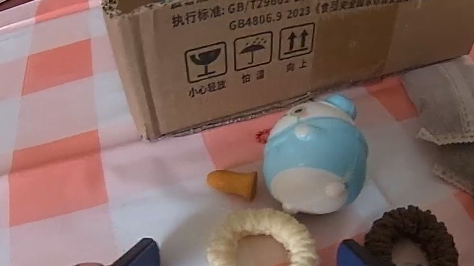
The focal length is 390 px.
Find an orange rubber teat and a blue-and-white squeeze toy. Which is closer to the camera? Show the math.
Orange rubber teat: pixel (234, 184), depth ≈ 17.4 cm
Blue-and-white squeeze toy: pixel (314, 160), depth ≈ 14.6 cm
Depths: 14.6 < 17.4
Closer to the camera: blue-and-white squeeze toy
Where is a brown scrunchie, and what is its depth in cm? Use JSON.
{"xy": [413, 237], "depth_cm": 15.0}
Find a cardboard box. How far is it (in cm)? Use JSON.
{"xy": [306, 32], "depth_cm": 18.8}
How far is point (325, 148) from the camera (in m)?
0.146
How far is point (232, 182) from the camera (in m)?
0.175
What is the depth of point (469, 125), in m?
0.181
